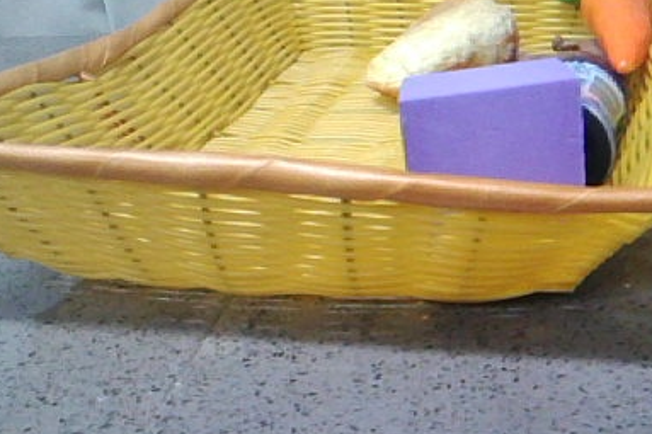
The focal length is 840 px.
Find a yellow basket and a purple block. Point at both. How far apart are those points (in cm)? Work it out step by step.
Yellow basket: pixel (232, 189), depth ~ 25.2 cm
Purple block: pixel (504, 121), depth ~ 27.2 cm
Difference across the image ~ 8.8 cm
Depth difference = 27.2 - 25.2 = 2.0 cm
Straight-line distance = sqrt(difference across the image**2 + depth difference**2) = sqrt(8.8**2 + 2.0**2) = 9.0 cm
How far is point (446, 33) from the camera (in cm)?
46.2
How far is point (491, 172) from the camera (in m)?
0.278
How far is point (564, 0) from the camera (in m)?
0.551
